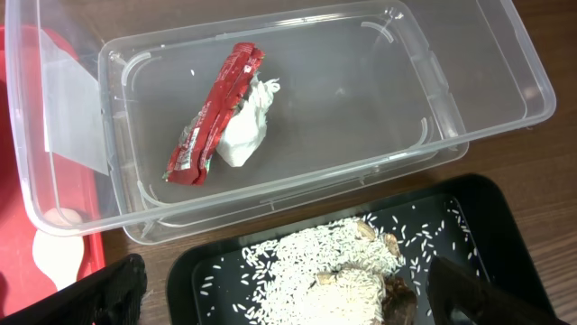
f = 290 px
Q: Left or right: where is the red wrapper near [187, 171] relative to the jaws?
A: The red wrapper near [187, 171] lies to the gripper's left.
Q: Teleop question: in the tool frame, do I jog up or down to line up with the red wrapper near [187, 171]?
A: In the end effector's frame, pointing straight at the red wrapper near [187, 171] requires the gripper to move down.
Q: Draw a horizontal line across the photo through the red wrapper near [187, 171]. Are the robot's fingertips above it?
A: No.
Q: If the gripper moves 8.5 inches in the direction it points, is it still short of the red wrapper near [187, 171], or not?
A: no
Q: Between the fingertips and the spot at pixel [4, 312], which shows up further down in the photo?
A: The spot at pixel [4, 312] is further down in the photo.
